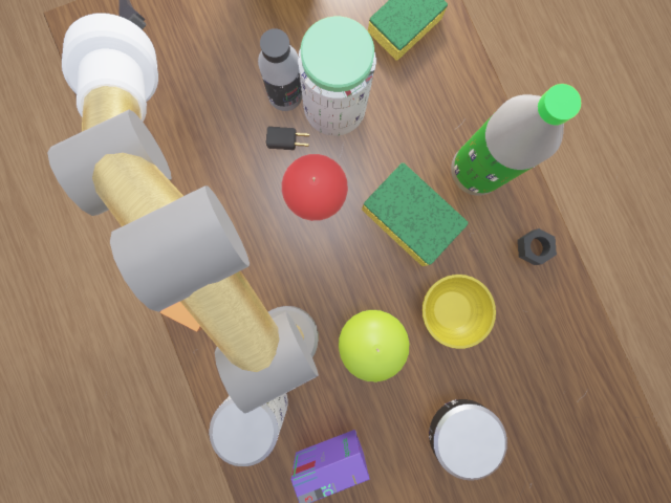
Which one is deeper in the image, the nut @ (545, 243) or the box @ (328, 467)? nut
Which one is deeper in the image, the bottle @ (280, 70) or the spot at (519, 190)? spot at (519, 190)
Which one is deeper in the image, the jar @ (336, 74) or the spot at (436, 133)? spot at (436, 133)
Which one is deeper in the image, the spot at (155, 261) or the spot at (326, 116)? spot at (326, 116)
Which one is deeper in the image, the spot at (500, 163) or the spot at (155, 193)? spot at (500, 163)
